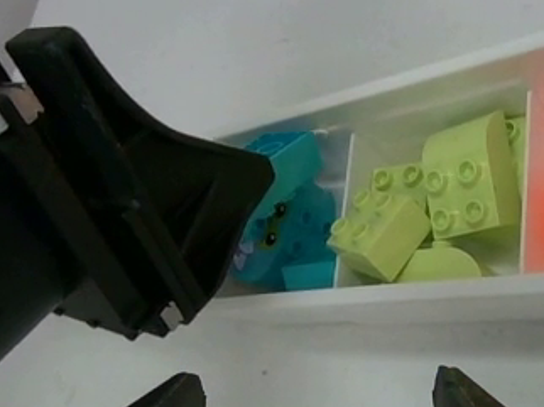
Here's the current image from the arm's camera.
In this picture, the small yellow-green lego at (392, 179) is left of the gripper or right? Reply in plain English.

The answer is right.

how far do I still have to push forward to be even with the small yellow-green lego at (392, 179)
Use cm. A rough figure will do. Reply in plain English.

16 centimetres ahead.

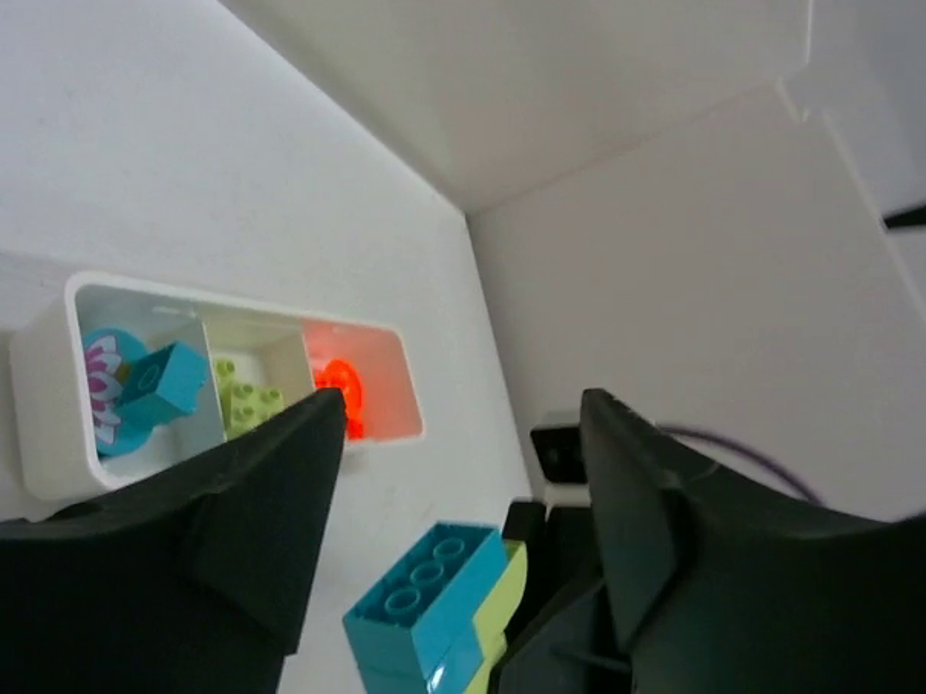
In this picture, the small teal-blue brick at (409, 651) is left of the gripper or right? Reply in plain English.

The answer is left.

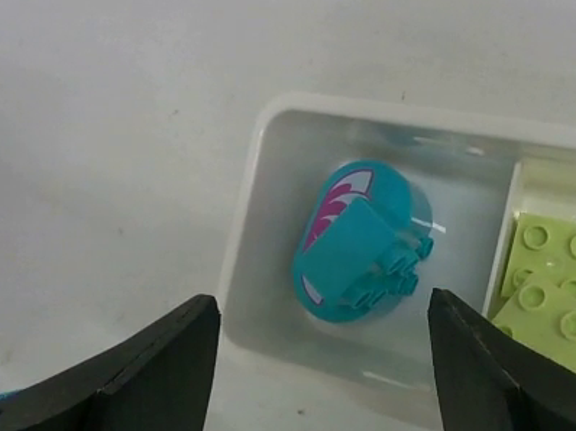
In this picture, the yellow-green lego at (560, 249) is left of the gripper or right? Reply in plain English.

The answer is right.

